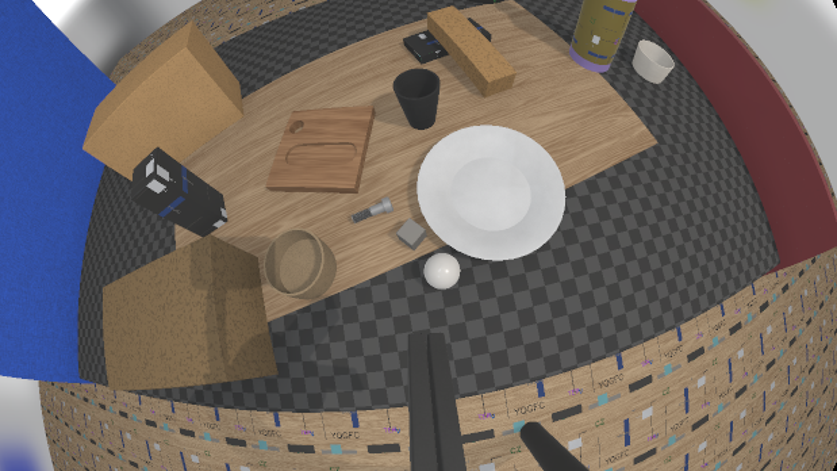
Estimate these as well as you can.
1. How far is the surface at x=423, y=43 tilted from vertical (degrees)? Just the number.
90
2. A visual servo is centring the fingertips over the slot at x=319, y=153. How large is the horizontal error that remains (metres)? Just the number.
0.232
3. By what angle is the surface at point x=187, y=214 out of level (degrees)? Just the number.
90
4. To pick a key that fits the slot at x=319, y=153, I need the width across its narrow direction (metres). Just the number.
0.029
